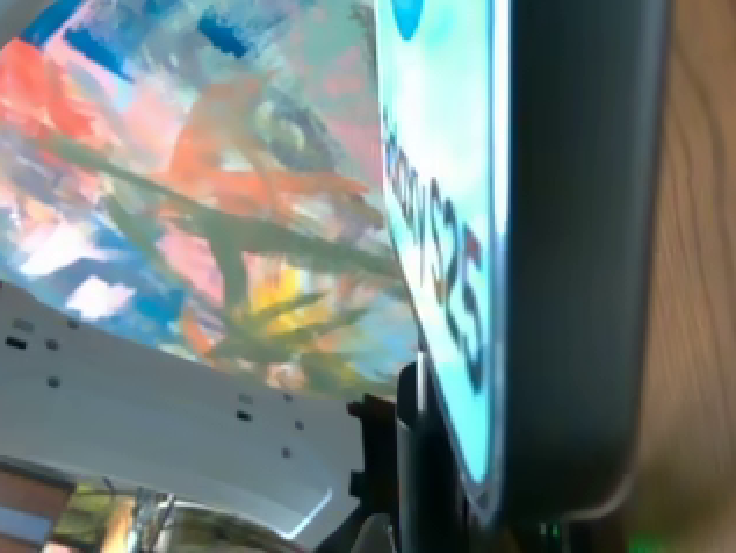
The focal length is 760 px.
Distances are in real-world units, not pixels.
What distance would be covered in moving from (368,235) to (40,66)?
0.48 metres

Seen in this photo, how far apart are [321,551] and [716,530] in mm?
201

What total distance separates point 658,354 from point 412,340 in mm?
925

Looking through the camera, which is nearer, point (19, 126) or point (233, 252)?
point (19, 126)

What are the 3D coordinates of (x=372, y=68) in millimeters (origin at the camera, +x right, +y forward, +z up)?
(7, 888, 242)

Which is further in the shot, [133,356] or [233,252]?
[233,252]

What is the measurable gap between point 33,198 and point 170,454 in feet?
2.93

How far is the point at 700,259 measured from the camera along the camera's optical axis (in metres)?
0.44

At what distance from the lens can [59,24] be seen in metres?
0.87

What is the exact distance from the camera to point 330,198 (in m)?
1.08

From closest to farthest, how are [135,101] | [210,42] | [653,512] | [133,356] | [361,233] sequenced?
[133,356]
[653,512]
[210,42]
[135,101]
[361,233]

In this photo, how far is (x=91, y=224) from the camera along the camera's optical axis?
1.17 m

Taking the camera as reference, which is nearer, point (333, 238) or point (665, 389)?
point (665, 389)

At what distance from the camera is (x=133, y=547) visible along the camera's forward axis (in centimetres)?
144.1

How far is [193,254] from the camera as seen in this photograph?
1.21m

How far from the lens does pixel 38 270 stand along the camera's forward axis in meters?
1.28

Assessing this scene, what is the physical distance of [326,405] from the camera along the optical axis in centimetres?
39.8

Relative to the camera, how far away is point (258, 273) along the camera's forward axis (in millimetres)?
1239

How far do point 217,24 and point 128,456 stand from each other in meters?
0.63

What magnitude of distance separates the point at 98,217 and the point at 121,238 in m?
0.05

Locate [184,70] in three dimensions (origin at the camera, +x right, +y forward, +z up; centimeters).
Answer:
(-21.7, 91.4, 24.4)

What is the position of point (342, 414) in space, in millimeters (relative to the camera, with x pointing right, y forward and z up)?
(-13, 397, -73)

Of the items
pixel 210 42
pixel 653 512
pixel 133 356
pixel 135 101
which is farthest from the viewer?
pixel 135 101
